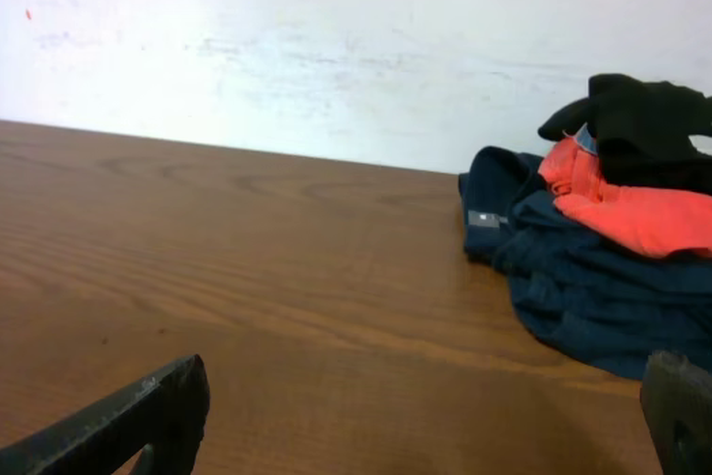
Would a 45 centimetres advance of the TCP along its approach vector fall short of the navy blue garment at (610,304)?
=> No.
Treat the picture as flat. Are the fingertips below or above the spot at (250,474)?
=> In the picture, the fingertips are above the spot at (250,474).
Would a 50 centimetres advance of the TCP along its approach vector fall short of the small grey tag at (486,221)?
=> No.
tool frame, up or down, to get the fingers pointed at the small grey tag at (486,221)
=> To aim directly at the small grey tag at (486,221), the end effector must shift, in its own frame, down.
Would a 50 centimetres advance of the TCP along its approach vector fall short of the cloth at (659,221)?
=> No.
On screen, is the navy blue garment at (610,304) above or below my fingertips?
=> In the photo, the navy blue garment at (610,304) is above the fingertips.
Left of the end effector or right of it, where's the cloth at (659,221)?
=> I'd say right.
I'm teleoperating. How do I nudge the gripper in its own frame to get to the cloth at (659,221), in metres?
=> In the tool frame, the offset from the fingertips to the cloth at (659,221) is 0.176 metres right, 0.060 metres down and 0.229 metres forward.
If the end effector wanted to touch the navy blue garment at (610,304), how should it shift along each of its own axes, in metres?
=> Shift 0.147 metres right, 0.125 metres down and 0.217 metres forward.
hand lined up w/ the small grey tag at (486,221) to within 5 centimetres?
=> No.
